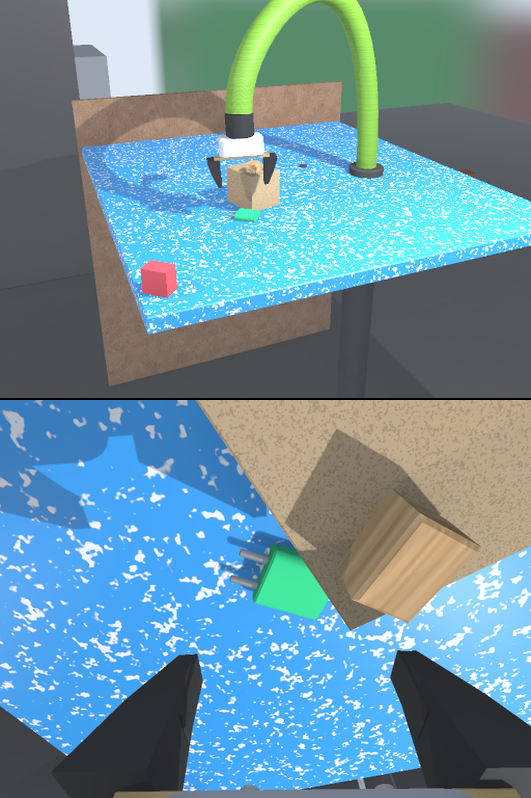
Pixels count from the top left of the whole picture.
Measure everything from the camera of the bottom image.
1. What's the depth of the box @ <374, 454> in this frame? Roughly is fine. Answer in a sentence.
It's 9 centimetres away.
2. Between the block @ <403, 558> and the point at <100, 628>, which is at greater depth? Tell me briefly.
The point at <100, 628>.
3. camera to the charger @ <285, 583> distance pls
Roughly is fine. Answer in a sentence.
The camera is 19 centimetres from the charger @ <285, 583>.
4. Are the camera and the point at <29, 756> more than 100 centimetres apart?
Yes
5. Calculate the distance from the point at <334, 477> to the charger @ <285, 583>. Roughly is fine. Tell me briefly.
Estimated: 10 centimetres.
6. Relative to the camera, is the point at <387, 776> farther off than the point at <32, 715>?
Yes
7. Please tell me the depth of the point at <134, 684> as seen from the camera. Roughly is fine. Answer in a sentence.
It's 26 centimetres away.
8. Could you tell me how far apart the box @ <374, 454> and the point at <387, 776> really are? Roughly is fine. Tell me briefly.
Around 270 centimetres.
